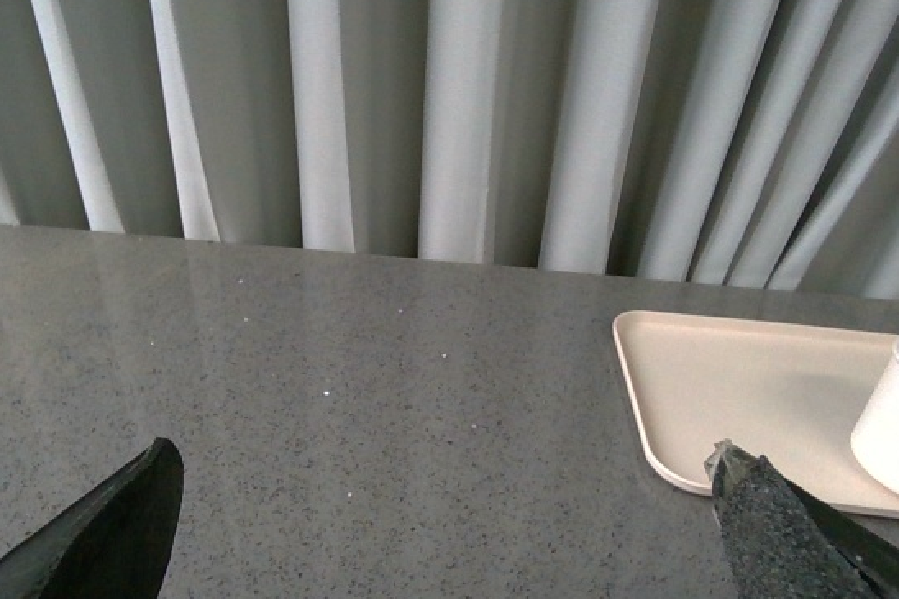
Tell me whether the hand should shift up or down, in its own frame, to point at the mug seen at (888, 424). To aim directly at the mug seen at (888, 424), the end effector must shift, in its own frame, down.
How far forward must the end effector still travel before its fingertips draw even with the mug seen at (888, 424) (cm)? Still 24 cm.
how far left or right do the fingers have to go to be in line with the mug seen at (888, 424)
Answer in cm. Roughly 30 cm to the right for the mug seen at (888, 424).
